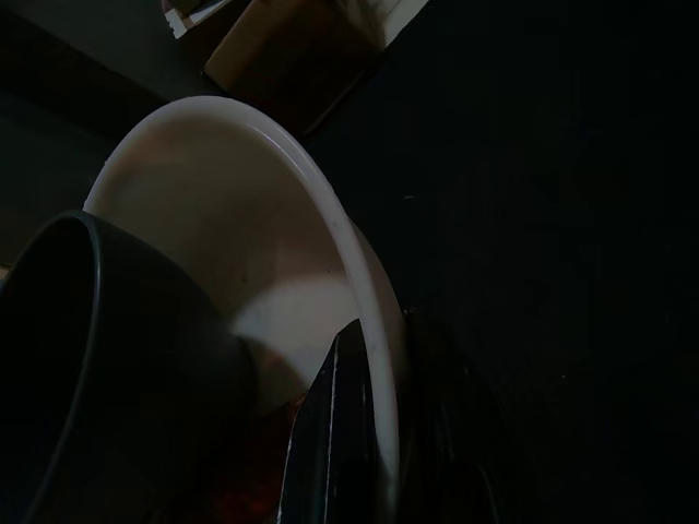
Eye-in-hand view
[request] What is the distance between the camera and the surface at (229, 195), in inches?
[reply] Roughly 5.3in.
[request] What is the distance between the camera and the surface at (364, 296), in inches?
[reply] Roughly 2.9in.
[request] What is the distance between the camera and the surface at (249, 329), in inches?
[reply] Roughly 5.9in.
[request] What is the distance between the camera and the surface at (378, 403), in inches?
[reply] Roughly 2.7in.
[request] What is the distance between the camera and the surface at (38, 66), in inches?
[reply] Roughly 33.5in.
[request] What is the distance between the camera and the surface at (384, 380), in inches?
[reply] Roughly 2.8in.
